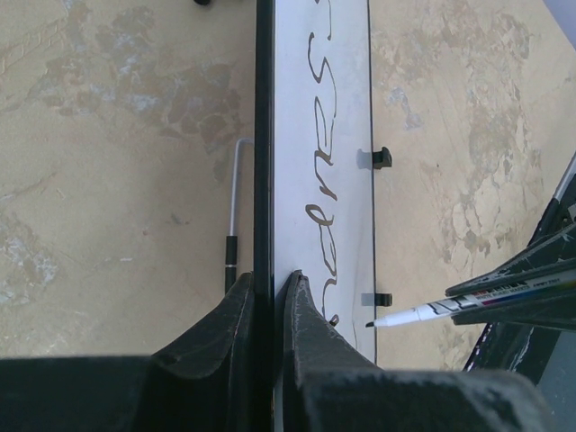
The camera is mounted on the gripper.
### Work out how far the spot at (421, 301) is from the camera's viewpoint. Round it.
approx. 45 centimetres

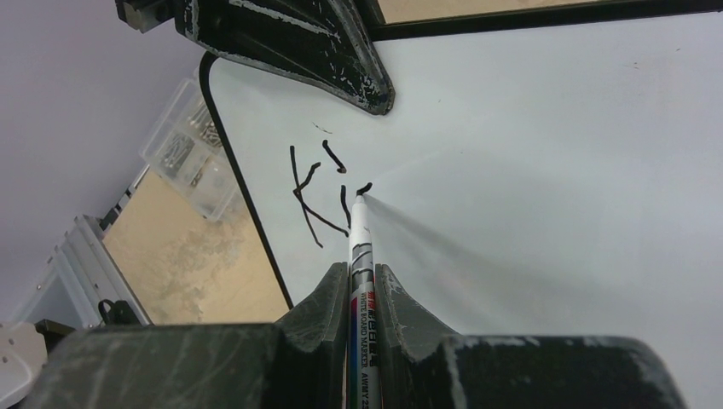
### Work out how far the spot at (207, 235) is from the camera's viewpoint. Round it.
approx. 49 centimetres

